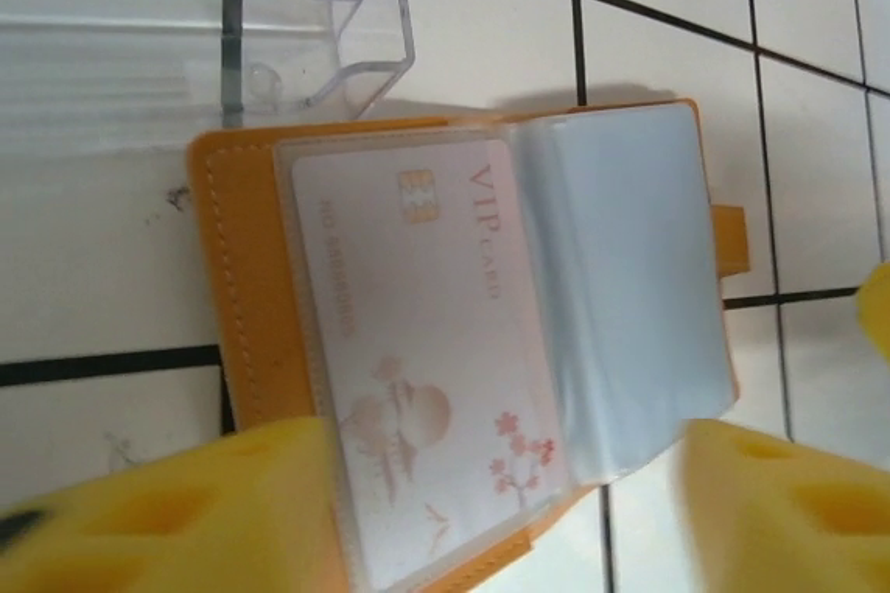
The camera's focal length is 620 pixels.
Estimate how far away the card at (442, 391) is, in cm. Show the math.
Physical size ≈ 8.5 cm
Edge pixels: (397, 149), (470, 540)
Apparent size = √((470 − 397)² + (540 − 149)²) = 398 px
Distance from the camera = focal length × physical size / apparent size = 620 × 8.5 / 398 = 13.2 cm
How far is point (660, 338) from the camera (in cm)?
17.3
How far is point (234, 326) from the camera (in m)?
0.109
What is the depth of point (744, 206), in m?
0.229
